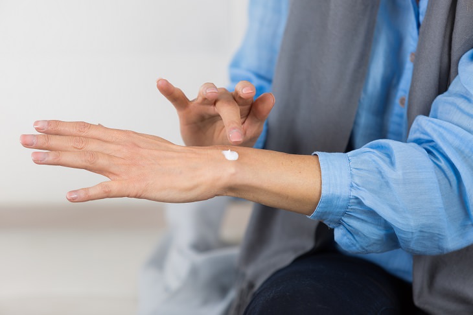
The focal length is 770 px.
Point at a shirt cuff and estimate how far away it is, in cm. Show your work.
Position in the image: (333, 188)
Endpoints: (330, 227), (336, 153)
Apparent size = √((336 - 330)² + (227 - 153)²) = 74 px
Physical size ≈ 6.7 cm
Depth = focal length · physical size / apparent size = 770 · 6.7 / 74 = 69.7 cm
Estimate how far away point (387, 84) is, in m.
0.84
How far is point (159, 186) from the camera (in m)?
0.65
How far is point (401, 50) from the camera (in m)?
0.83
